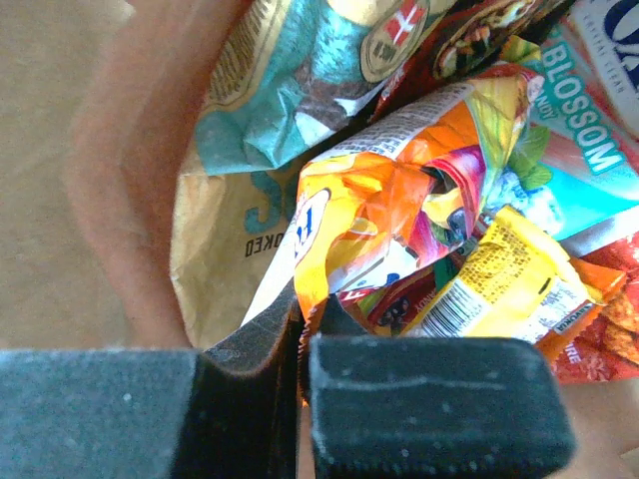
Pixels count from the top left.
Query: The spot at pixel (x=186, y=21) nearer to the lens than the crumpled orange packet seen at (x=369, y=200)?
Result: No
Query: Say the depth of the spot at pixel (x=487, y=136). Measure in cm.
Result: 14.9 cm
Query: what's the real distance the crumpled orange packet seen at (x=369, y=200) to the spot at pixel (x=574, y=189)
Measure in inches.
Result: 4.3 in
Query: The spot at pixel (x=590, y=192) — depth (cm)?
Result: 16.6 cm
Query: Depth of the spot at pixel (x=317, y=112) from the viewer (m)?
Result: 0.136 m
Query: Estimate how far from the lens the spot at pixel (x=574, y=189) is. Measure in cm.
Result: 16.9 cm
